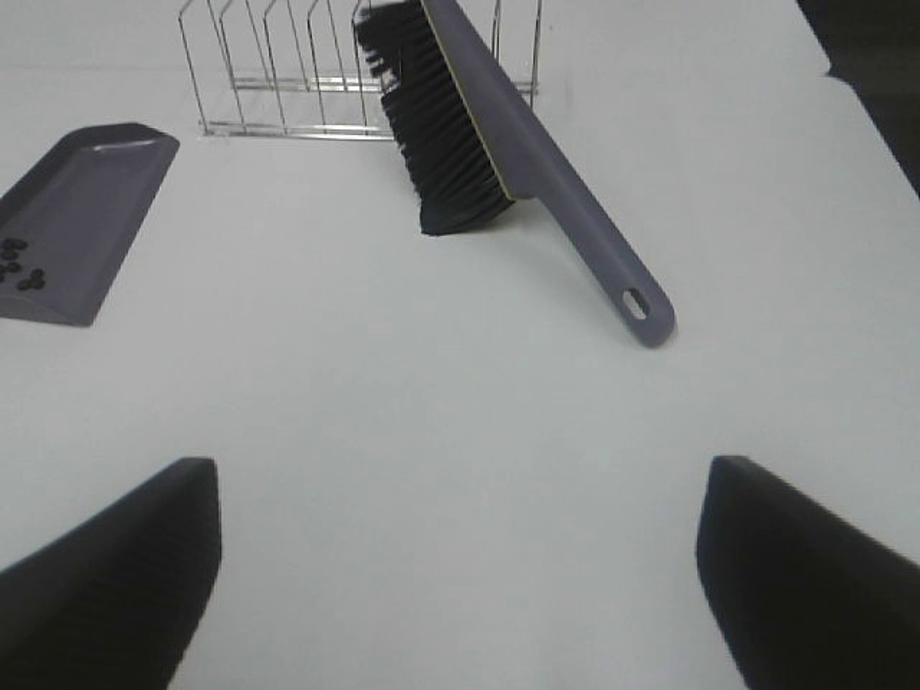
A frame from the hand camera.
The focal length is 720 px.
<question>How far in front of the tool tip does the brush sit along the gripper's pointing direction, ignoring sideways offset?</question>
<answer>The brush: 0.40m.</answer>
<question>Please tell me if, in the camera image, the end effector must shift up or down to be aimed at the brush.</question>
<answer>Up, toward the brush.</answer>
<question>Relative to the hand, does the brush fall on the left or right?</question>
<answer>Right for the brush.</answer>
